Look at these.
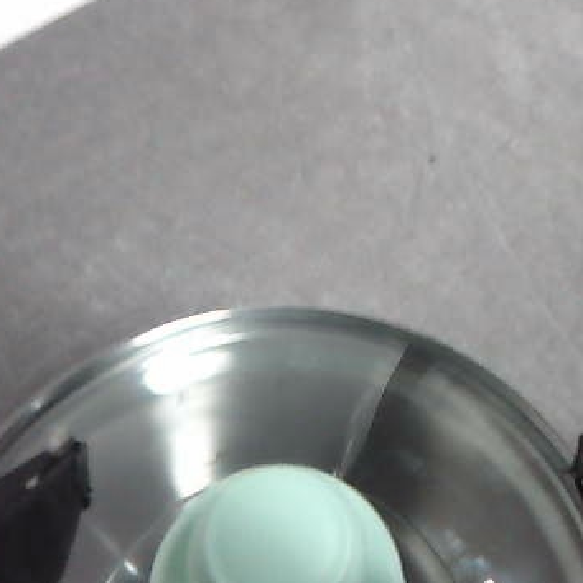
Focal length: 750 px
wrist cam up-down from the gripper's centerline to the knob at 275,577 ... Down by 0.9 in.
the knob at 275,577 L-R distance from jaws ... Left by 0.4 in.
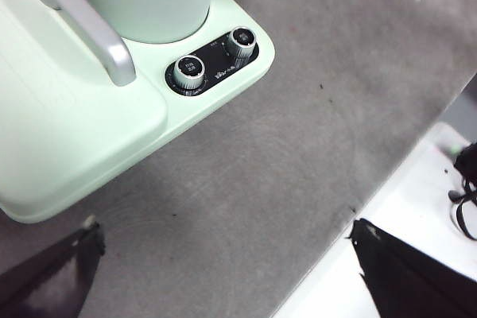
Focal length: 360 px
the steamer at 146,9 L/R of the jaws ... Left.
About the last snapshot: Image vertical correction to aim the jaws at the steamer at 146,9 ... Up.
